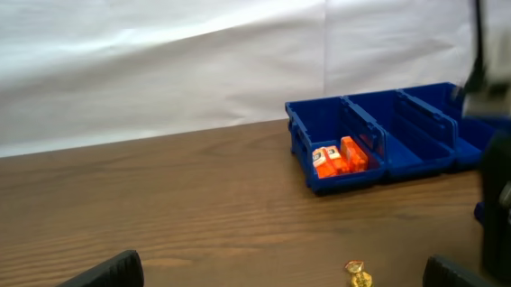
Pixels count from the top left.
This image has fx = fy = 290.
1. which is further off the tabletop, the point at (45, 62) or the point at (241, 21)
the point at (241, 21)
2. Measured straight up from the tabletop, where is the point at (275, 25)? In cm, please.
18.6 cm
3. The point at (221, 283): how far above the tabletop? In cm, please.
0.0 cm
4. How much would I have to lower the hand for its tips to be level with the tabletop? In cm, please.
17.0 cm
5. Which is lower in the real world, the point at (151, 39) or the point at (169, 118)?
the point at (169, 118)
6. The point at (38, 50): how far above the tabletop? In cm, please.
18.4 cm
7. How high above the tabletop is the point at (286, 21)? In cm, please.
19.2 cm
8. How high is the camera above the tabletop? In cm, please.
25.1 cm
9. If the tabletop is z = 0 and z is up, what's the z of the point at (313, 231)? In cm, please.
0.0 cm
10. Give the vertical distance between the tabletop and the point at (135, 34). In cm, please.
19.3 cm
